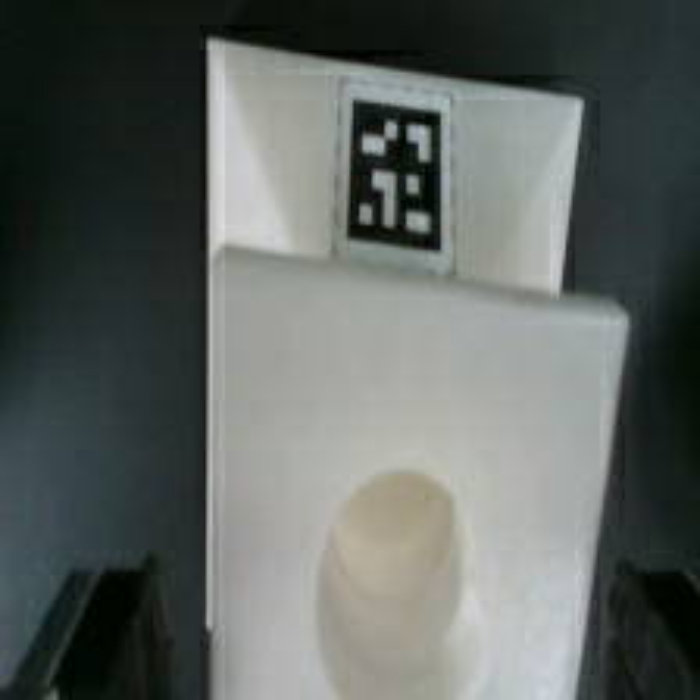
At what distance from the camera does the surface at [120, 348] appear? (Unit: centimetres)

13.4 centimetres

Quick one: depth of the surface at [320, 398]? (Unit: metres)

0.071 metres

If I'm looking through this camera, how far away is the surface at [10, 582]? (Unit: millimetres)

146 millimetres

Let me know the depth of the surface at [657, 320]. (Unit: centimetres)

13.2 centimetres

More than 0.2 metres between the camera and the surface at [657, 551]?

no

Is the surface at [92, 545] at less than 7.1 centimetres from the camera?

no

